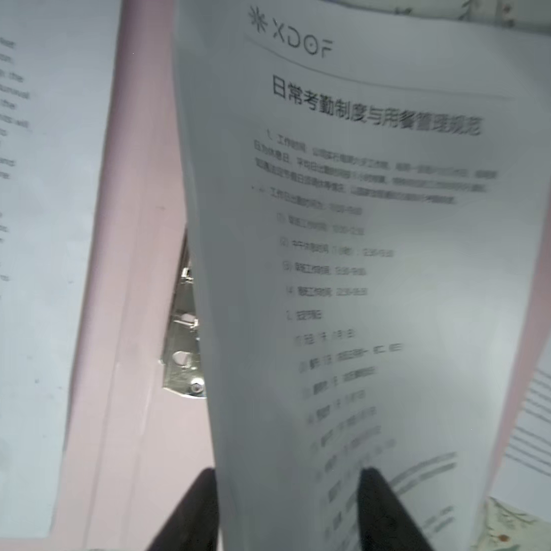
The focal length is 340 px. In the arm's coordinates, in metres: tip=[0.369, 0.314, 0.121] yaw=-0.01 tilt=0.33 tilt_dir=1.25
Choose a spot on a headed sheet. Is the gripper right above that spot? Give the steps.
Headed sheet: pixel (374, 236)
Spot straight below the gripper: (269, 357)
Offset right in the picture ≈ 0.054 m
Offset up in the picture ≈ 0.066 m
Picture right, in the arm's axes = (cos(yaw), sin(yaw)) = (cos(-0.01), sin(-0.01)) = (1.000, -0.010)
Picture up, in the arm's axes = (-sin(yaw), cos(yaw)) = (0.010, 1.000)
Move = offset right · picture right + offset up · picture up = 0.054 · (1.000, -0.010) + 0.066 · (0.010, 1.000) = (0.055, 0.065) m
Goal = tip + move = (0.369, 0.314) + (0.055, 0.065) = (0.424, 0.379) m
Length of the move = √(0.055² + 0.065²) = 0.085 m
Lined up (within 0.02 m)? 0.085 ≥ 0.02, so no
